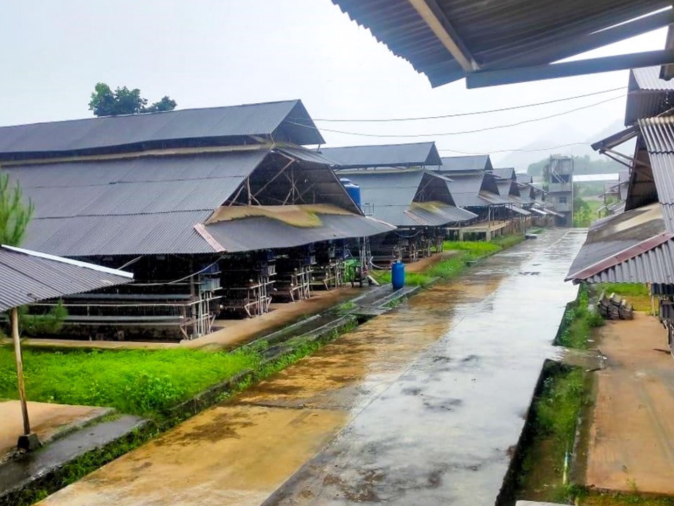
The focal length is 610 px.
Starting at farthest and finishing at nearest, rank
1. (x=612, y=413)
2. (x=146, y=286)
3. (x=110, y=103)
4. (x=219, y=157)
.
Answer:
(x=110, y=103) > (x=219, y=157) > (x=146, y=286) > (x=612, y=413)

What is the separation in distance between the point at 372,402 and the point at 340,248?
1443cm

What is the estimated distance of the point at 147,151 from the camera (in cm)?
1891

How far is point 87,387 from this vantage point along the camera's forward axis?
34.3 feet

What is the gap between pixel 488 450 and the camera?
7240 millimetres

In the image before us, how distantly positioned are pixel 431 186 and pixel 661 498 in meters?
27.6

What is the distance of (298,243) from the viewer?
16.0 meters

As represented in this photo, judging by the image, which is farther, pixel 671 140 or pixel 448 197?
pixel 448 197

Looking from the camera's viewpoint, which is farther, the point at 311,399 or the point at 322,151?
the point at 322,151

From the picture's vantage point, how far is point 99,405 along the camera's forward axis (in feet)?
32.0

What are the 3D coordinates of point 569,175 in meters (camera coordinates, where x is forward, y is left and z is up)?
(65.15, -25.26, 8.35)

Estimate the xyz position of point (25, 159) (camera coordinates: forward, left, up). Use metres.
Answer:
(20.30, 10.10, 3.03)

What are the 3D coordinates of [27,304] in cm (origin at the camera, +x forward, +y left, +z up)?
(781, 386, -64)

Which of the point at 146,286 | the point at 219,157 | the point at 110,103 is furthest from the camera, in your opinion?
the point at 110,103

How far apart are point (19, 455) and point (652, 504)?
290 inches

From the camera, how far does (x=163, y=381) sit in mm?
10087

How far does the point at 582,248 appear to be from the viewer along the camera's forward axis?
8704 millimetres

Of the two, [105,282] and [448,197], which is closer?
[105,282]

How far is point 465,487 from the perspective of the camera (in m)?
6.32

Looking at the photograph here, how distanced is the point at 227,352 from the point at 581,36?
10382mm

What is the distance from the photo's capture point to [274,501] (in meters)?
6.24

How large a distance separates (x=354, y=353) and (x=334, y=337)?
1.92m

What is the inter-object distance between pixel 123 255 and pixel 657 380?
11163 mm
